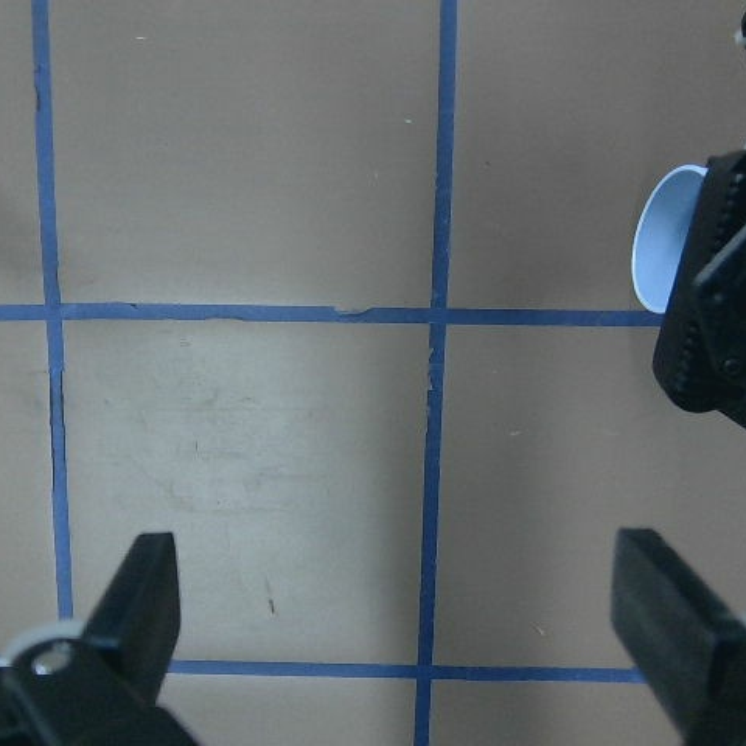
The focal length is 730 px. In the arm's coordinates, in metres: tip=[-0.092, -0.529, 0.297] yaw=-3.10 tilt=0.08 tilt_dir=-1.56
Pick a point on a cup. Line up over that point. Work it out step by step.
Cup: pixel (665, 218)
Going straight down, the gripper lands at: (370, 371)
Offset right in the image ≈ 0.171 m
Offset up in the image ≈ 0.090 m
Image right, in the arm's axes = (cos(yaw), sin(yaw)) = (cos(-3.10), sin(-3.10)) = (-0.999, -0.042)
Image up, in the arm's axes = (-sin(yaw), cos(yaw)) = (0.042, -0.999)
Move = offset right × image right + offset up × image up = 0.171 × (-0.999, -0.042) + 0.090 × (0.042, -0.999) = (-0.167, -0.097) m
Target = tip + move = (-0.092, -0.529) + (-0.167, -0.097) = (-0.259, -0.626) m
Length of the move = √((-0.167)² + (-0.097)²) = 0.193 m
Lined up to begin with (within 0.02 m)? 0.193 ≥ 0.02, so no
